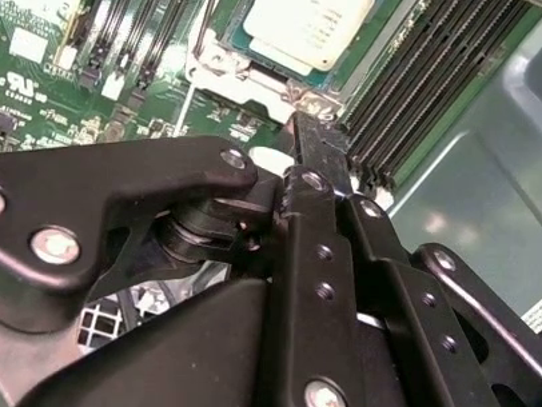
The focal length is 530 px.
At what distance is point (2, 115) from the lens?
0.763 feet

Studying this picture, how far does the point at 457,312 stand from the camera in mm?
111

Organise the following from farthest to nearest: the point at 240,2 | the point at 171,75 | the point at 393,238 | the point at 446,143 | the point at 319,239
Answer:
the point at 446,143 → the point at 171,75 → the point at 240,2 → the point at 393,238 → the point at 319,239

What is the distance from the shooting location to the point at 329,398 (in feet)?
0.216

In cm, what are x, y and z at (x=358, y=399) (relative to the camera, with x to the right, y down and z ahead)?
(1.1, 2.5, 6.8)

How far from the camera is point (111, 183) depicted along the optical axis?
87 mm

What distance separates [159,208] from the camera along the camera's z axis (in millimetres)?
99

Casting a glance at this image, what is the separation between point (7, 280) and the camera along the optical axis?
0.065 meters

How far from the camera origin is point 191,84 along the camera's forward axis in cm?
23.0

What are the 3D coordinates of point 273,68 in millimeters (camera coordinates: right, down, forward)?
(1, -58, 224)

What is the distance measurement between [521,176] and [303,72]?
0.097m

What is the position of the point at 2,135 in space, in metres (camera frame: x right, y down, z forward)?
(-0.123, -0.031, 0.238)

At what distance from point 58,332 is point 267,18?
165 millimetres

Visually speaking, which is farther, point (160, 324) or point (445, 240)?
point (445, 240)

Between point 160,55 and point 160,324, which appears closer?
point 160,324

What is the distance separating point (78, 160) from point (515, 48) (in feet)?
0.684

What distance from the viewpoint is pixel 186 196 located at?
101mm

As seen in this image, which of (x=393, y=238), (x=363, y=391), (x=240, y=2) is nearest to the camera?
(x=363, y=391)

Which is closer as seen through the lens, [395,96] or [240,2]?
[240,2]

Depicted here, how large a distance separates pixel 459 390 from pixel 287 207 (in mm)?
48

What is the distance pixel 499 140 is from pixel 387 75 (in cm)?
5.5

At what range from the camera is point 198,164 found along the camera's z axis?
4.17 inches

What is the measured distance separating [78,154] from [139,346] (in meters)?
0.038
